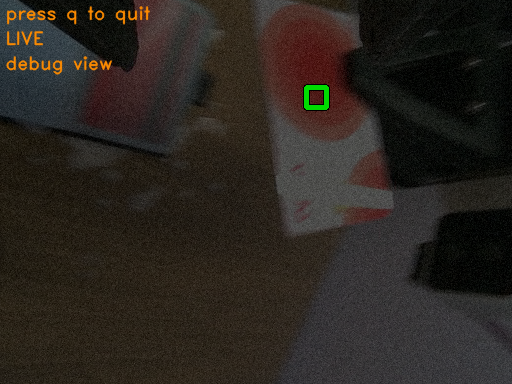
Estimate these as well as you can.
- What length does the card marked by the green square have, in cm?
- 8.3 cm
